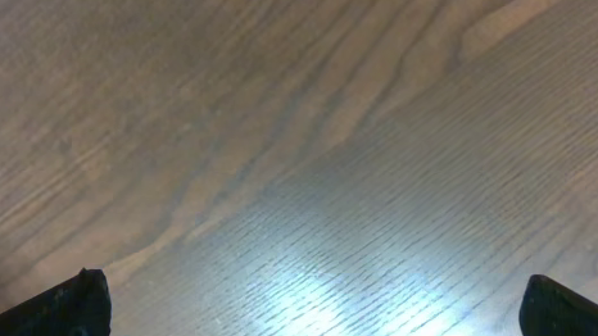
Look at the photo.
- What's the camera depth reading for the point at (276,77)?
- 10.5 inches
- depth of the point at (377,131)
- 10.7 inches
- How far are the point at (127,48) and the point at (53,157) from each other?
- 3.6 inches
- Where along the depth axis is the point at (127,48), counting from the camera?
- 10.5 inches
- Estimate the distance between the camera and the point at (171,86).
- 10.7 inches
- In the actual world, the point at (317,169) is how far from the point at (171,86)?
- 4.3 inches
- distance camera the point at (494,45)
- 10.0 inches
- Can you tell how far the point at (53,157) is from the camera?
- 11.3 inches
